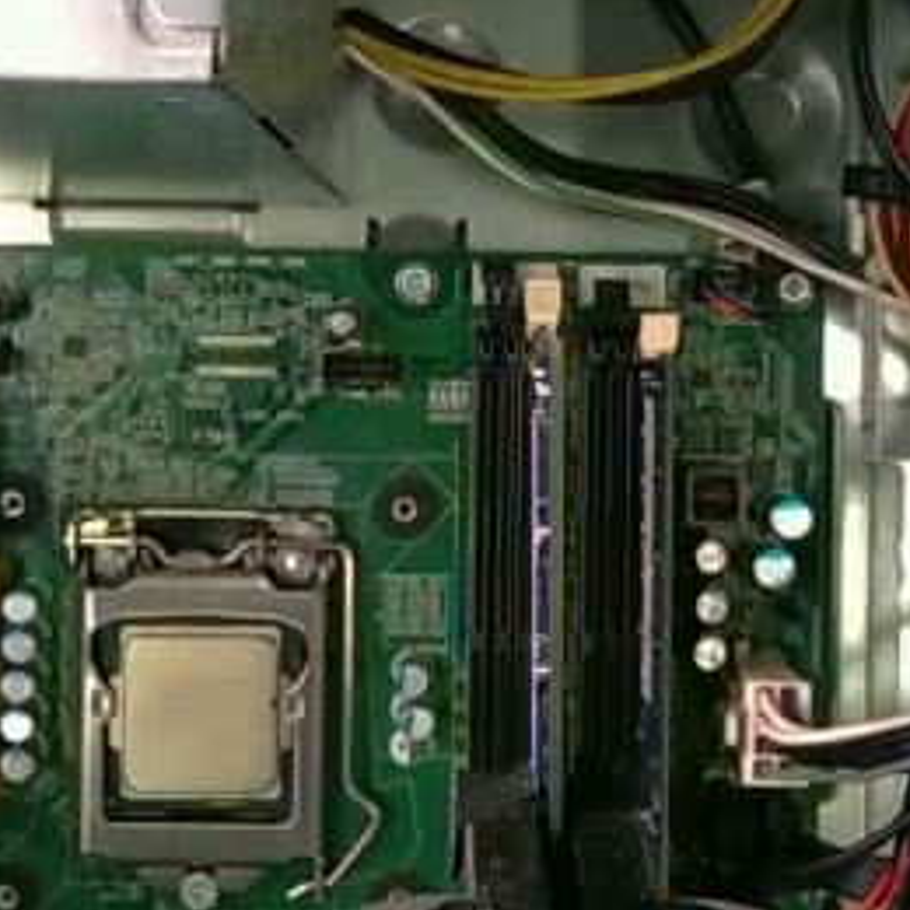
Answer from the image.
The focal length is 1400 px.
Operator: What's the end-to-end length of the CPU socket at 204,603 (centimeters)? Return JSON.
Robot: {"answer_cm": 6.5}
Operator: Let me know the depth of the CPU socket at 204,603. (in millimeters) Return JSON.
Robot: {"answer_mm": 258}
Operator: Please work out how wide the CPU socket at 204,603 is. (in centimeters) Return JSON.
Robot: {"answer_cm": 4.5}
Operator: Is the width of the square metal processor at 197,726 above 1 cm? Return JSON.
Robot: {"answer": true}
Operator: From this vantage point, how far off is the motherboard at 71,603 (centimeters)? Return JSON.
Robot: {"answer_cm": 26.2}
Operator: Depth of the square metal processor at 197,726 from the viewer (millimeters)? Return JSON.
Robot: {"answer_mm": 258}
